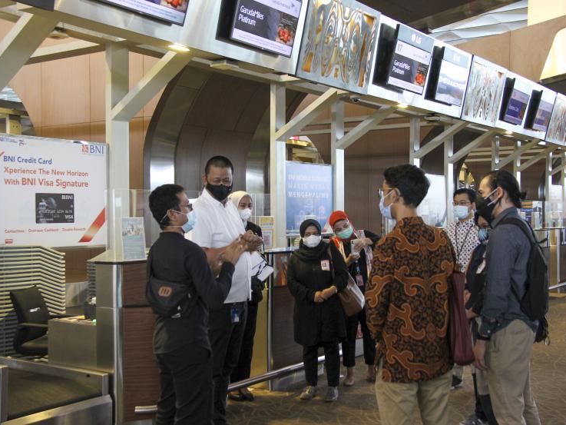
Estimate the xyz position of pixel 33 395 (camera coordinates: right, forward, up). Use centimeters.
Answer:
(-161, 405, -118)

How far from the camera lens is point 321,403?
16.8ft

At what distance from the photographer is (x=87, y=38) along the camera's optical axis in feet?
18.3

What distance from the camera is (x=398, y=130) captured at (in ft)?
42.7

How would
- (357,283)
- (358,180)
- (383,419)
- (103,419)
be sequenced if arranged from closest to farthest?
1. (383,419)
2. (103,419)
3. (357,283)
4. (358,180)

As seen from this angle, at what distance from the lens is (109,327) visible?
4190 mm

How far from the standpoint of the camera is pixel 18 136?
5.07m

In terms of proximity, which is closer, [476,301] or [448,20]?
[476,301]

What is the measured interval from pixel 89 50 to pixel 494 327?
4.87 meters

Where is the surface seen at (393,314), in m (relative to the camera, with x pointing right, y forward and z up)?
(0.47, 2.64, -0.43)

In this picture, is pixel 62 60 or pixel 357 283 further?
pixel 62 60

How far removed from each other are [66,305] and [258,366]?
298 cm

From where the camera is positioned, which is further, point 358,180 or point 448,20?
point 358,180

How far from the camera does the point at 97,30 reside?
4355mm

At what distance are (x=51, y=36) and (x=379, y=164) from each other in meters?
8.85

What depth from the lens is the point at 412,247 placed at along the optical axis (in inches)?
104

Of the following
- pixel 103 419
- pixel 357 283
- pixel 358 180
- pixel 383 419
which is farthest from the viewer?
pixel 358 180

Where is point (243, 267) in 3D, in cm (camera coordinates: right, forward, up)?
(-26, 402, -35)

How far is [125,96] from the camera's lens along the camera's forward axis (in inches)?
216

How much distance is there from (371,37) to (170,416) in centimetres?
511

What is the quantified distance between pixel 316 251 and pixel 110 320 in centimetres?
177

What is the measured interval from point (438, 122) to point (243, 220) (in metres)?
5.52

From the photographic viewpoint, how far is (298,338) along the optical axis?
5120mm
